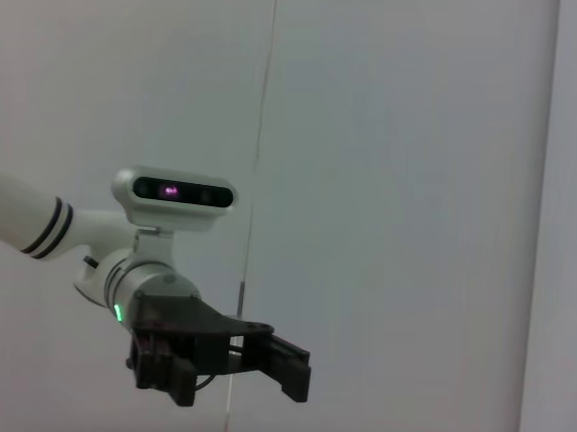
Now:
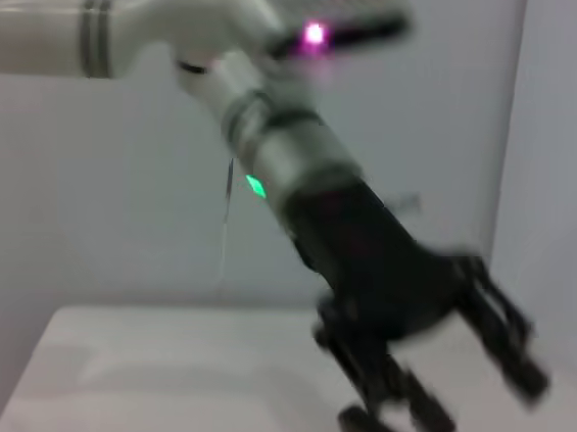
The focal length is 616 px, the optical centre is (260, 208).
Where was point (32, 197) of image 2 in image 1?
[31, 313]
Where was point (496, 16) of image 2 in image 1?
[517, 125]
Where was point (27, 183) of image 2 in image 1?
[27, 298]
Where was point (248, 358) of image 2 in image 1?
out of view
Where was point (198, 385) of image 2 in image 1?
out of view
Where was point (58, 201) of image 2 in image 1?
[59, 317]
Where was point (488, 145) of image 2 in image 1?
[518, 257]
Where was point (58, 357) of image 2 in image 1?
out of view
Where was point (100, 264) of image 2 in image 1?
[100, 385]
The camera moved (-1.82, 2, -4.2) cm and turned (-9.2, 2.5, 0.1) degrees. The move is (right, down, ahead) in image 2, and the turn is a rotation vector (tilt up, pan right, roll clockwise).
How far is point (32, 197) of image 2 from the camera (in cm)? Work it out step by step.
Match in image 1: (31, 313)
Lens distortion: small
With the camera's turn undone = (31, 313) rotated by (9.2, -2.5, -0.1) degrees = (4, 214)
Disparity in x = 4 − 32 = -28 px
Pixels from centre = 4 − 260 = -256 px
Depth = (focal length × move right − pixels from centre × move ahead) / disparity = (616 × (-1.82) − (-256) × (-4.2)) / (-28) = (-1121.12 − 1075.2) / (-28) = -2196.32 / (-28) = 78.4 cm
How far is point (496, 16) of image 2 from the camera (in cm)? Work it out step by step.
Match in image 1: (517, 125)
Lens distortion: small
With the camera's turn undone = (517, 125) rotated by (9.2, -2.5, -0.1) degrees = (494, 23)
Disparity in y = 23 − 16 = 7 px, too small to triangulate
Depth by eye ≈ 84.5 cm
